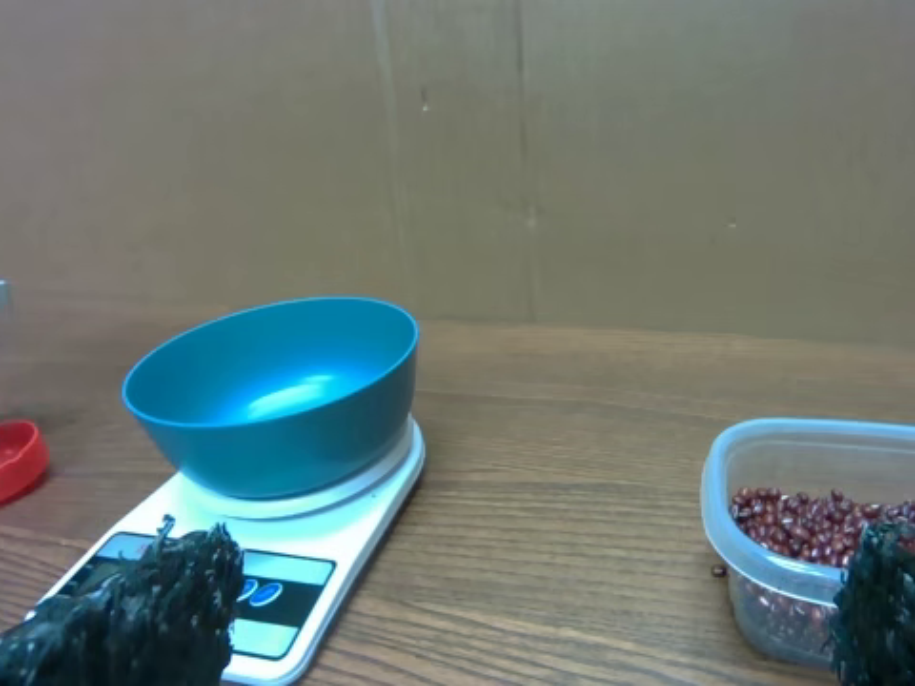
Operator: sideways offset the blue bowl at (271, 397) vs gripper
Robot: 20cm to the left.
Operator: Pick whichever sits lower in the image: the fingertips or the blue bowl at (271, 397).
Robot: The fingertips.
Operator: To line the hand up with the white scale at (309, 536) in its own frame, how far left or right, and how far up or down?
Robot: 13cm to the left; 17cm down.
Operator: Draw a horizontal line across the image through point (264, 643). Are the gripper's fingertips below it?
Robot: No.
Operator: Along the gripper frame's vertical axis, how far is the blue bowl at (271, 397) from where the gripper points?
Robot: 15cm down.
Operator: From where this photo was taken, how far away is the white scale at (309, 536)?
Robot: 34cm.
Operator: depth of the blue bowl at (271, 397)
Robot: 44cm.
